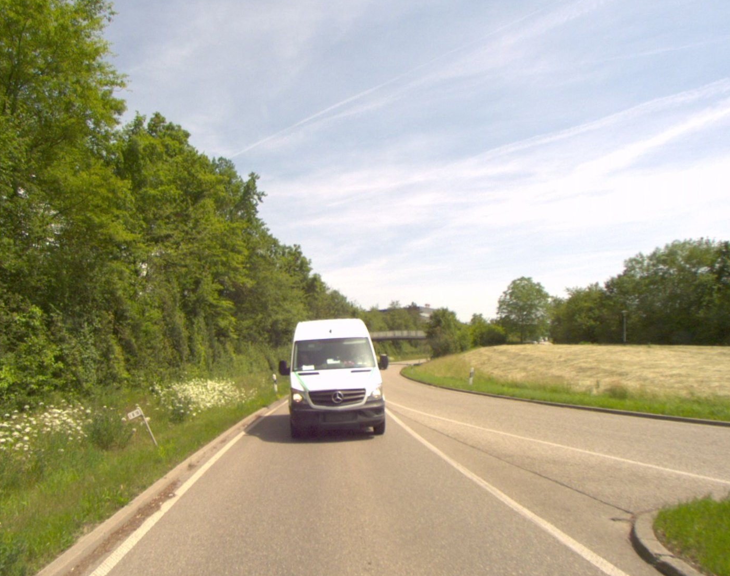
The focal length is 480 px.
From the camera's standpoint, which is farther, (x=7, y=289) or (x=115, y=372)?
(x=115, y=372)

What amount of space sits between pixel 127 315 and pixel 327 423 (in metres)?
9.78

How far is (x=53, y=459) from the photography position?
7.15m

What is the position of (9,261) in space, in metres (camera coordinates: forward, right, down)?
(10.42, -8.33, -0.65)

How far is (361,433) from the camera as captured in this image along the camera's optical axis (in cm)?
1046

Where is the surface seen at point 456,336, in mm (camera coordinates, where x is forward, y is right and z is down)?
(68831, 12353, 7114)

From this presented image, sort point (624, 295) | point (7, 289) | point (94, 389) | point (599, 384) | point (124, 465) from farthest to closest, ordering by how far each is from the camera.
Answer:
point (624, 295) → point (599, 384) → point (94, 389) → point (7, 289) → point (124, 465)

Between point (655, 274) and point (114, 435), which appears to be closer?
point (114, 435)

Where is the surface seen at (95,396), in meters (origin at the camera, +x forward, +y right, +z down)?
(12.04, -7.48, 2.94)

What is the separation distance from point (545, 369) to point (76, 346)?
23924 mm

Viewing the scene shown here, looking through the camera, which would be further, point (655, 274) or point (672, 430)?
point (655, 274)

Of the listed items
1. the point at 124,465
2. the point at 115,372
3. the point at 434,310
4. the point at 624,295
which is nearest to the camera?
the point at 124,465

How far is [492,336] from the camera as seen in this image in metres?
77.3

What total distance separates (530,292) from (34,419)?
77.7 meters

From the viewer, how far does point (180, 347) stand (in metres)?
18.7

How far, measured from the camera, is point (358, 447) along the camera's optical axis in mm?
8705

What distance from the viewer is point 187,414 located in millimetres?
12736

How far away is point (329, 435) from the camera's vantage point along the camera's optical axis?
1016 cm

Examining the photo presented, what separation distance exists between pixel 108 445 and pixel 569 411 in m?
12.5

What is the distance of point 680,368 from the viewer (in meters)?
22.2

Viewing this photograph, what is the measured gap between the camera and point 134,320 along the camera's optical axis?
15.7m

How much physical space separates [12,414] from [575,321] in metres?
84.0

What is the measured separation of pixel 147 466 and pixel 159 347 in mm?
11150
